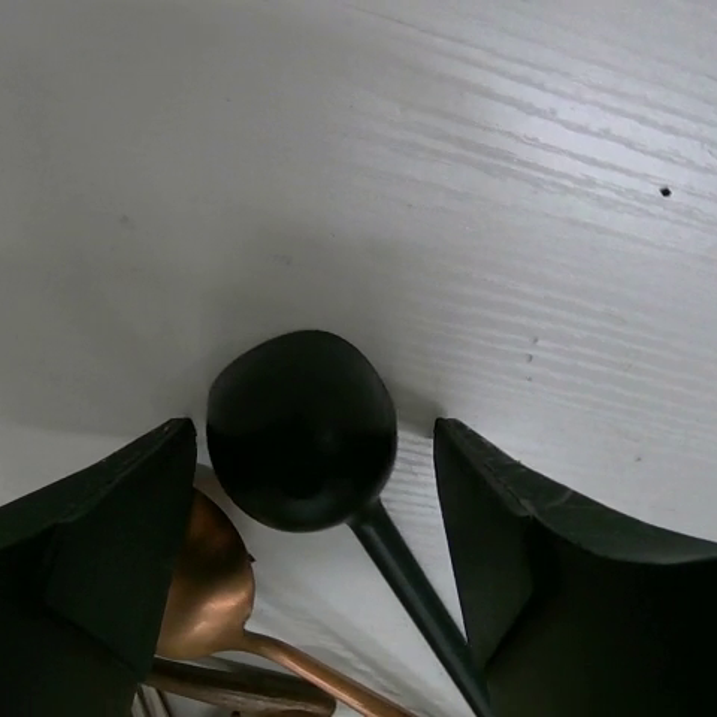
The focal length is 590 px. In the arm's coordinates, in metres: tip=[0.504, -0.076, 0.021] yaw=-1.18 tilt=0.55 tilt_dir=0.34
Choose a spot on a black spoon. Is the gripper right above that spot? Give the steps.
Black spoon: at (300, 424)
Where the gripper would land: (310, 430)
Offset right in the picture ≈ -0.002 m
Offset up in the picture ≈ 0.011 m
Picture right, in the arm's axes = (cos(yaw), sin(yaw)) = (cos(-1.18), sin(-1.18)) = (0.381, -0.925)
Picture up, in the arm's axes = (-sin(yaw), cos(yaw)) = (0.925, 0.381)
Move = offset right × picture right + offset up × picture up = -0.002 × (0.381, -0.925) + 0.011 × (0.925, 0.381) = (0.009, 0.006) m
Target = tip + move = (0.504, -0.076) + (0.009, 0.006) = (0.513, -0.070) m
Length of the move = √(0.009² + 0.006²) = 0.011 m
Lined up (within 0.02 m)? 0.011 < 0.02, so yes
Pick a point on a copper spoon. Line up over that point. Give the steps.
Copper spoon: at (211, 598)
Where the gripper would land: (310, 430)
Offset right in the picture ≈ -0.027 m
Offset up in the picture ≈ -0.042 m
Picture right, in the arm's axes = (cos(yaw), sin(yaw)) = (cos(-1.18), sin(-1.18)) = (0.381, -0.925)
Picture up, in the arm's axes = (-sin(yaw), cos(yaw)) = (0.925, 0.381)
Move = offset right × picture right + offset up × picture up = -0.027 × (0.381, -0.925) + (-0.042) × (0.925, 0.381) = (-0.049, 0.009) m
Target = tip + move = (0.504, -0.076) + (-0.049, 0.009) = (0.455, -0.067) m
Length of the move = √((-0.049)² + 0.009²) = 0.050 m
Already lined up (within 0.02 m)? 0.050 ≥ 0.02, so no
